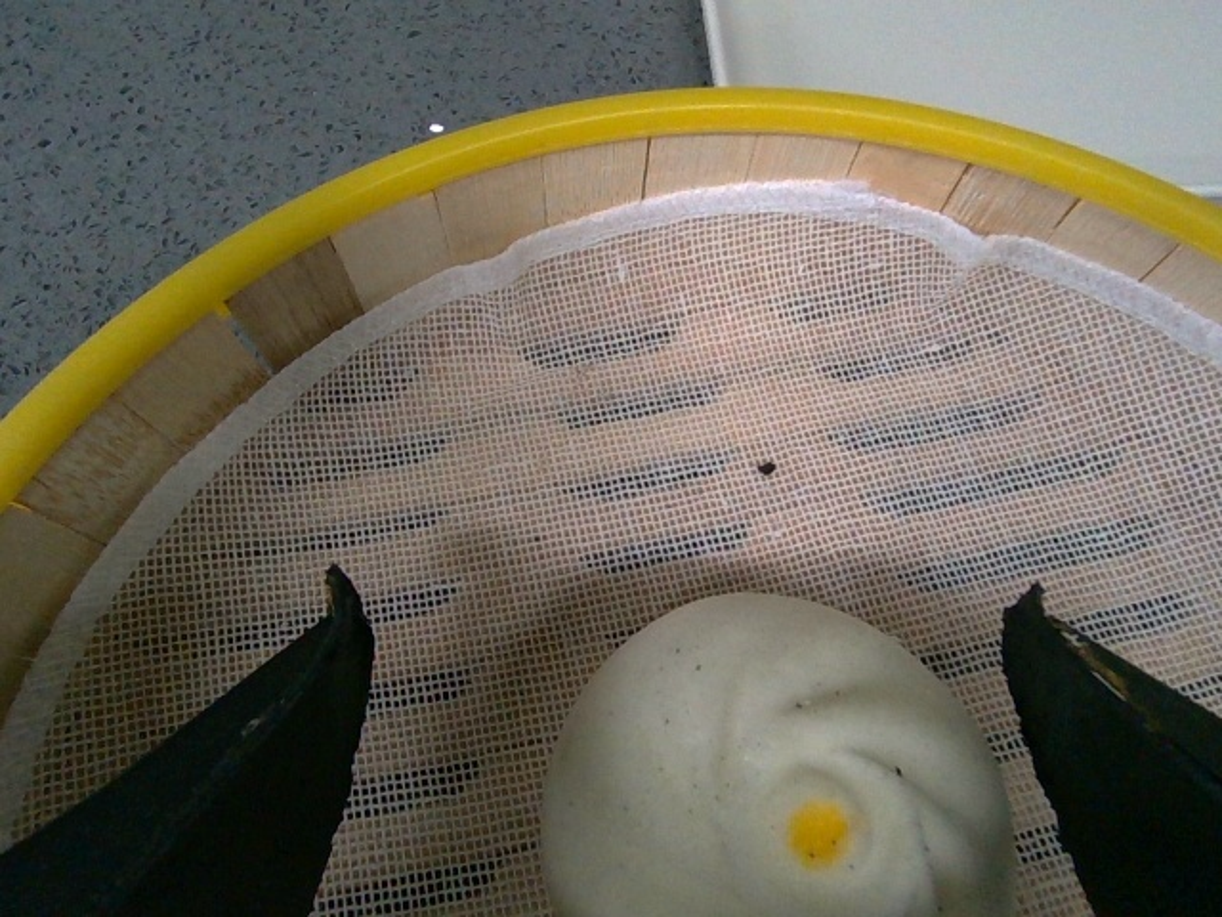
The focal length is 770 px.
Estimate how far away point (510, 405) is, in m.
0.131
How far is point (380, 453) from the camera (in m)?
0.126
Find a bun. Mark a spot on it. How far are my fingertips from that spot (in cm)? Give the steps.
Where the fingertips would meet: pixel (676, 630), depth ≈ 10.2 cm
Bun: pixel (774, 763), depth ≈ 8.1 cm
Forward = object depth - fingertip depth = 8.1 - 10.2 = -2.1 cm
Right of the fingertips ≈ 0.9 cm
Down from the fingertips ≈ 1.0 cm
Total distance = sqrt(forward^2 + right^2 + down^2) = sqrt((-2.1)^2 + 0.9^2 + 1.0^2) = 2.5 cm
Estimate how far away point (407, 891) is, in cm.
10.1
